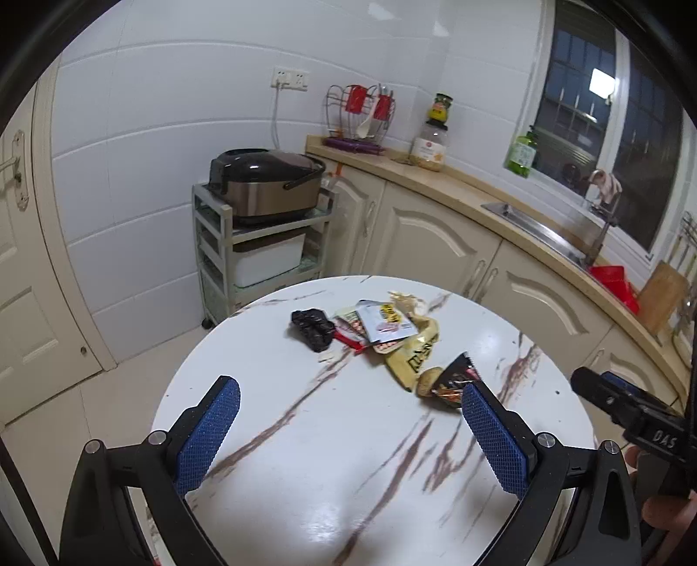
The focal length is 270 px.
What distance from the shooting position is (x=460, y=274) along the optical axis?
0.89 metres

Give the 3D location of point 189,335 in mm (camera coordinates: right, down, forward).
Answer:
(-765, 118, 1188)

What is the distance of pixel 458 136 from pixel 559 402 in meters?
1.32

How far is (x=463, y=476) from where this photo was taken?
25.7 centimetres

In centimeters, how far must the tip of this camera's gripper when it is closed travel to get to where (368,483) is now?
17.4

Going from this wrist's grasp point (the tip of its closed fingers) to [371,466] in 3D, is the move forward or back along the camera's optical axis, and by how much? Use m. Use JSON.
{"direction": "forward", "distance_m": 0.124}

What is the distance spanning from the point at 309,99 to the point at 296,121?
0.12 metres

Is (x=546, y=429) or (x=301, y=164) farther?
(x=301, y=164)

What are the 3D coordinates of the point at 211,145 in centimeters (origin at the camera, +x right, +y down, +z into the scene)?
(-49.4, -58.8, 79.1)

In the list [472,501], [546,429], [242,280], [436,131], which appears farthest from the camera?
[436,131]

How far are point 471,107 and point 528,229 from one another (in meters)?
0.68

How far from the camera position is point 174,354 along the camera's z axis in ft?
3.56

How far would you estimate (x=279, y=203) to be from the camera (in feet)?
2.73

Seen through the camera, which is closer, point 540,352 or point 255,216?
point 540,352

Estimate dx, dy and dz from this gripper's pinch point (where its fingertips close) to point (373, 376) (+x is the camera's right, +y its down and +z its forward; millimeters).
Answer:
(29, 48, 216)

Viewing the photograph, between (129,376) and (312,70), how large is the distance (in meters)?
1.51

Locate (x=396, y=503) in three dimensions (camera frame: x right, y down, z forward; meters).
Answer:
(0.045, 0.189, 0.226)

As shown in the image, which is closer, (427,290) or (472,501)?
(472,501)

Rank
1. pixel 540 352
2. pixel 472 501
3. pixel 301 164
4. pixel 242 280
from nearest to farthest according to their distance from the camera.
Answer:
pixel 472 501
pixel 540 352
pixel 301 164
pixel 242 280

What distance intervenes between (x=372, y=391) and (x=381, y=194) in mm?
836

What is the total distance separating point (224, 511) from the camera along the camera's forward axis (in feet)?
0.60

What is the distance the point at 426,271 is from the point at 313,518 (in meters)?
0.90

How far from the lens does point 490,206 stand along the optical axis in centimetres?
90.7

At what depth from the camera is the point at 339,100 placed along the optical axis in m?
0.97

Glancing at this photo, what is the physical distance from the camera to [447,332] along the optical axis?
0.44 metres

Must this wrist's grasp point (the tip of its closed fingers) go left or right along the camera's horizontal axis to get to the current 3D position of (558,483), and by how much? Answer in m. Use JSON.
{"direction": "right", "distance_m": 0.056}

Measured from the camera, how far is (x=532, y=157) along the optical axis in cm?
97.3
